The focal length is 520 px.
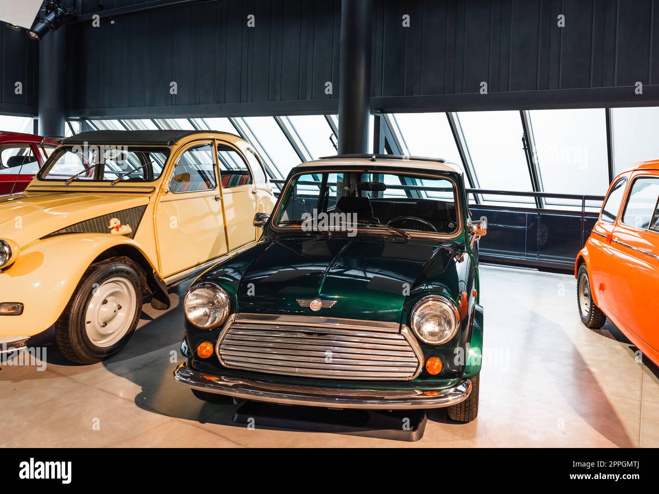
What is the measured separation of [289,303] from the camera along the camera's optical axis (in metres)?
2.64

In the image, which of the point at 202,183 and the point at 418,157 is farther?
the point at 202,183

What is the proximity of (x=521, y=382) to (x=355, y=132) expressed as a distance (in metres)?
6.03

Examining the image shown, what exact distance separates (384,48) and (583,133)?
456 centimetres

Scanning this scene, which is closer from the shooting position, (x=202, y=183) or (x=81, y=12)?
(x=202, y=183)

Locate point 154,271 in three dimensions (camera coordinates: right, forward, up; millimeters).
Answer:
(-1493, 4421, -206)

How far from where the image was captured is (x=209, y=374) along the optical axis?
2716mm

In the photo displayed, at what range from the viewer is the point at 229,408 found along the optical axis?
10.5 feet

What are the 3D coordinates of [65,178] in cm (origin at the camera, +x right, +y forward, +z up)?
(-258, 505, 67)

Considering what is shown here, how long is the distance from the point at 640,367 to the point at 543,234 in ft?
14.6

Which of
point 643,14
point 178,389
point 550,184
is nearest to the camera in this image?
point 178,389

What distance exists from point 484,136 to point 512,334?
7.19 meters

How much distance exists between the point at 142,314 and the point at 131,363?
54.9 inches

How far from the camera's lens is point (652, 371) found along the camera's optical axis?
13.1 ft

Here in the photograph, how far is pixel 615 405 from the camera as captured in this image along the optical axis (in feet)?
11.1

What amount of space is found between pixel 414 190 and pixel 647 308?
547 cm

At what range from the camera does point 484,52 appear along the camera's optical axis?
859cm

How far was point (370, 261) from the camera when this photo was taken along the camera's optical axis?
3012 mm

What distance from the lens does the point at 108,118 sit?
45.2 ft

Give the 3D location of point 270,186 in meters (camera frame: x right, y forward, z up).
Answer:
(-0.76, 6.64, 0.77)

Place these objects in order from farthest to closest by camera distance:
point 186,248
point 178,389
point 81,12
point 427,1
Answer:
point 81,12
point 427,1
point 186,248
point 178,389

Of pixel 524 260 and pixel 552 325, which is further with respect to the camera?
pixel 524 260
